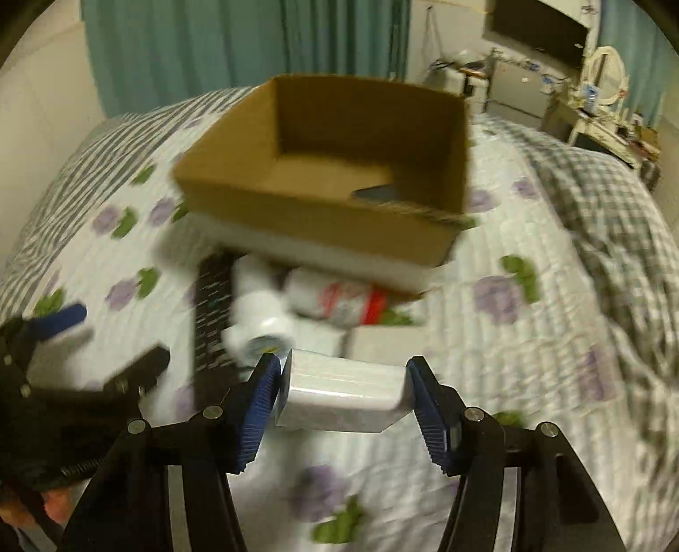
For the point at 327,247 and the white charger block at 344,397, whose distance to the camera is larger? Answer in JSON.
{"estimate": "point at 327,247"}
What's the distance between the point at 176,434 and the cardboard box at 326,213, in centimetres? Answer in JSON.
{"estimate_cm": 13.4}
Give me the direct distance from the quilt at 543,337 to the white charger block at 344,397. I need it in centimetres. Answer in JSON.
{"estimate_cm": 16.2}
I want the one farther from the camera, the point at 440,203 or the quilt at 543,337. Answer in JSON.
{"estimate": "point at 440,203"}
Now find how far the point at 462,361 is from the point at 357,376. I need it in centimetres. Answer in JSON.
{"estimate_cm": 11.7}
From the camera, how far is the point at 462,361, in centimetres? Answer in JSON.
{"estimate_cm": 18.0}
